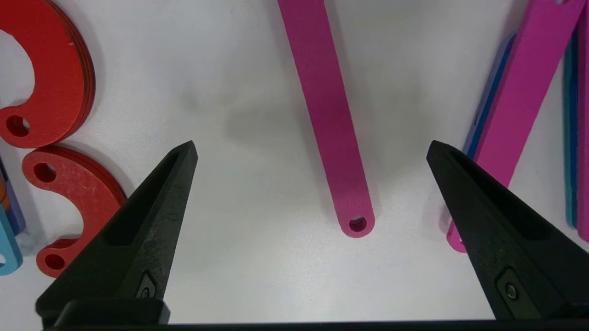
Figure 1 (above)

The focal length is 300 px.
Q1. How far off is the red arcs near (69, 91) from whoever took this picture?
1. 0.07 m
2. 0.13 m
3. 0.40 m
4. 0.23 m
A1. 2

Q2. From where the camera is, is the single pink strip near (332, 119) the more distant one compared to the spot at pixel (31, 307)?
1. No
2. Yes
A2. 1

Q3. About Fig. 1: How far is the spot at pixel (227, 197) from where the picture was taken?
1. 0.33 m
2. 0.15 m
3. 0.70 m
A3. 2

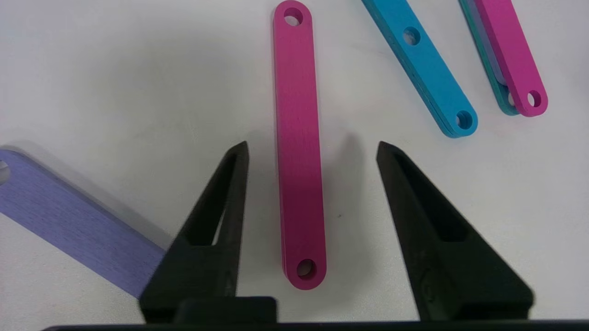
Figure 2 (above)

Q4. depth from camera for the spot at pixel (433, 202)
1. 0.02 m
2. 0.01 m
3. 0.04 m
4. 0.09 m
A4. 4

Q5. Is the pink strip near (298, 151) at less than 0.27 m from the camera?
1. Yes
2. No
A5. 1

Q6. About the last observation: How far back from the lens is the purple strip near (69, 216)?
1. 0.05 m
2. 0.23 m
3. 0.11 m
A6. 3

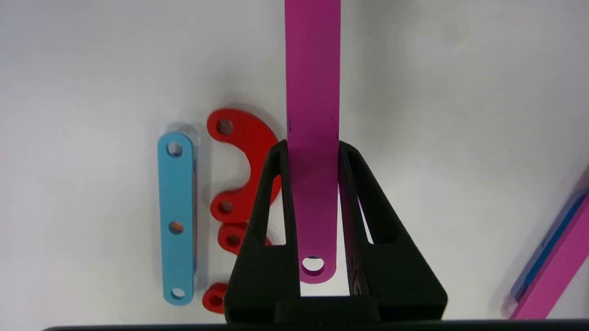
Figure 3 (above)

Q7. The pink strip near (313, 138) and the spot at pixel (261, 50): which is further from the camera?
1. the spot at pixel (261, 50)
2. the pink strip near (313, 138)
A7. 1

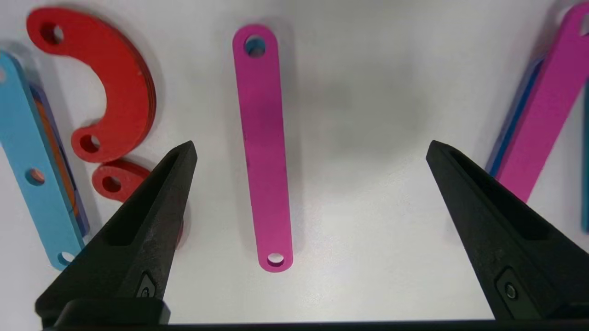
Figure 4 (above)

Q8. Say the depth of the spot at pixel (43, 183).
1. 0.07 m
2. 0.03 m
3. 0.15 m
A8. 3

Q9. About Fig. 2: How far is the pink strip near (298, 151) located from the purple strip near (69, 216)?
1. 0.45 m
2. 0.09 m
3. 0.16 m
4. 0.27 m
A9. 2

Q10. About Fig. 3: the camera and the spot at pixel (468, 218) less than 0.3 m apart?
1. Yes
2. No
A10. 1

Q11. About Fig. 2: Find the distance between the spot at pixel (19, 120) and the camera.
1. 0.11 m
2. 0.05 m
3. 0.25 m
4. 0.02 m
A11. 1

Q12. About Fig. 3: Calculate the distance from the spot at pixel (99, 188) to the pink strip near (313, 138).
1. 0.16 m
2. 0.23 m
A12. 1

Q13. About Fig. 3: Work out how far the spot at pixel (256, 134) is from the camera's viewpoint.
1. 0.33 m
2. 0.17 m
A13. 2

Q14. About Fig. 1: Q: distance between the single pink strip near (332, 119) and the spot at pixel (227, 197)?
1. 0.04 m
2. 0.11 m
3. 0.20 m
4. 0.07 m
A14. 4

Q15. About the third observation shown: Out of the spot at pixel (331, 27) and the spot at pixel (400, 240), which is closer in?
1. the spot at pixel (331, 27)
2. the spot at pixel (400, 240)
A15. 2

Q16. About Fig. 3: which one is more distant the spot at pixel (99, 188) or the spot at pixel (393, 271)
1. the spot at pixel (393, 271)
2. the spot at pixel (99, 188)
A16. 2

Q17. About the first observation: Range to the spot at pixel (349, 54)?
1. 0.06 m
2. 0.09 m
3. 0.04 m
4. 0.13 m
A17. 4

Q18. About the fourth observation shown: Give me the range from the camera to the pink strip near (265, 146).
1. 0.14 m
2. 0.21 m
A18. 1

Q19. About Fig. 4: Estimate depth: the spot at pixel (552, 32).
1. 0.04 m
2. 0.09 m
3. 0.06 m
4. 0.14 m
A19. 4

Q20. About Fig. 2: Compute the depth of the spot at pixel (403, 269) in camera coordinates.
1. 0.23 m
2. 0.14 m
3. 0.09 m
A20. 2

